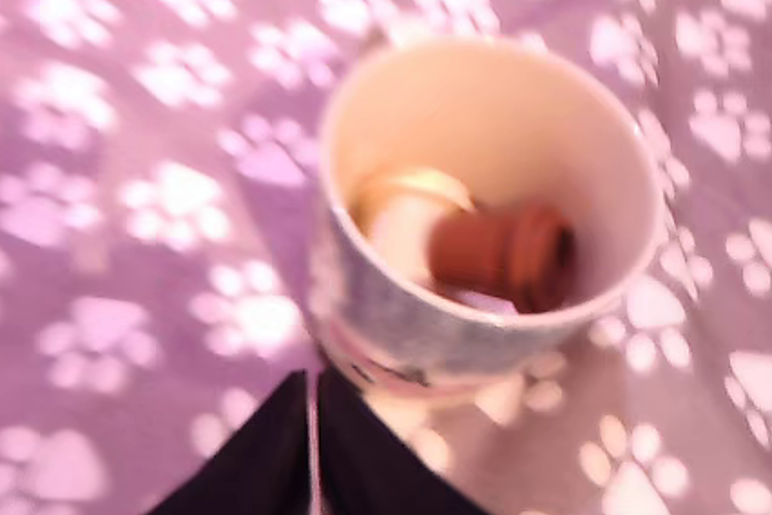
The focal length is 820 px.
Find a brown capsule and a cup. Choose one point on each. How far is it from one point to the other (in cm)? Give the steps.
Brown capsule: at (515, 254), depth ≈ 21.0 cm
Cup: at (495, 113), depth ≈ 23.0 cm
Offset in the image plane ≈ 3.9 cm
Depth offset = 23.0 − 21.0 = 2.0 cm
Total distance = √(offset in the image plane² + depth offset²) = √(3.9² + 2.0²) = 4.4 cm
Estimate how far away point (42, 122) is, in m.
0.28
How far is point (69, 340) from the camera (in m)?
0.24
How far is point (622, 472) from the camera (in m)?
0.23
